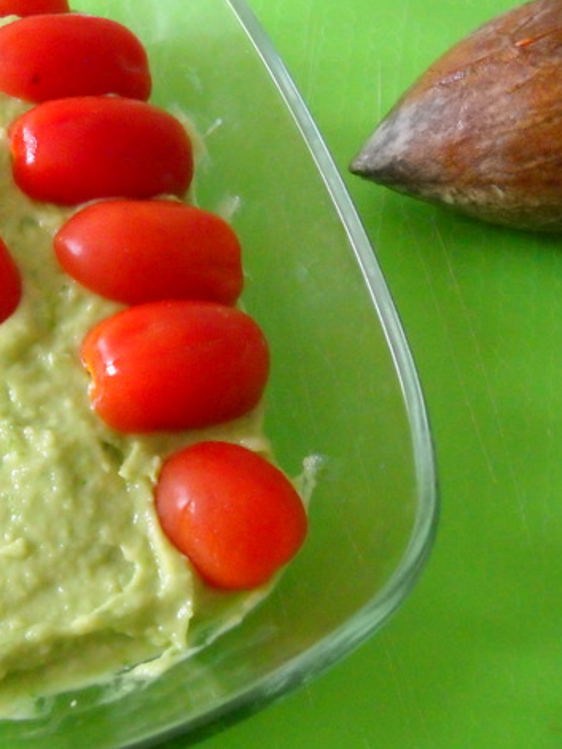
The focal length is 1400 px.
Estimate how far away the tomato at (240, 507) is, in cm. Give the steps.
Edges: (157, 516), (307, 516)
Real size ~ 2.4 cm
Size in pixels = 307 - 157 = 150 px
Distance from the camera = focal length * real size / size in pixels = 1400 * 2.4 / 150 = 22.4 cm
